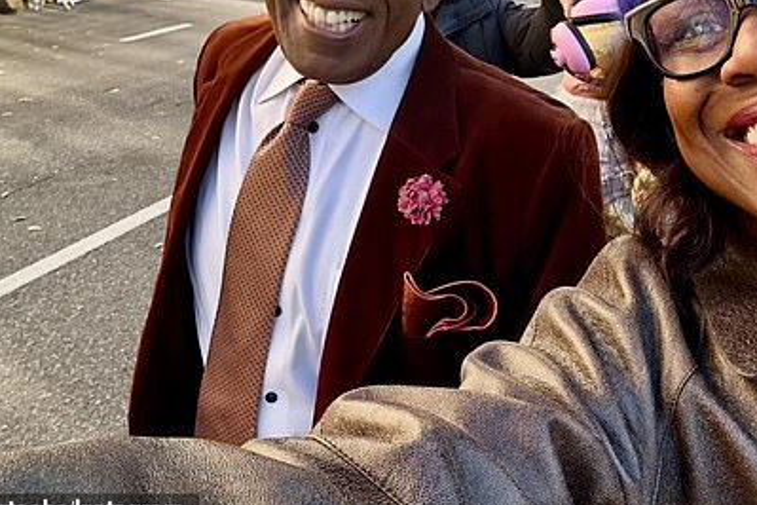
Question: Give me the range from the camera to the surface at (276, 346). Roughly is fine. Tell me briefly.
Answer: Estimated at 116 cm.

Question: How far from the maroon velvet blazer at pixel (471, 242) is the man wearing brown fedora at pixel (363, 154)? Roughly is fine. Tell me briefly.
Answer: Straight line: 14 cm.

Question: If I drew a straight line from the patterned brown tie at pixel (258, 272) to the orange pocket square at pixel (446, 308), how long would it be? Roughly is fine. Tell me briefly.
Answer: Somewhere around 18 cm.

Question: what is distance between the surface at (276, 346) and the surface at (425, 287)
Roughly is fine. Tell me briefly.
Answer: approx 15 cm

Question: Can you tell how far the orange pocket square at pixel (446, 308) is from the camera? Roughly is fine. Tell me briefly.
Answer: 115 cm, roughly.

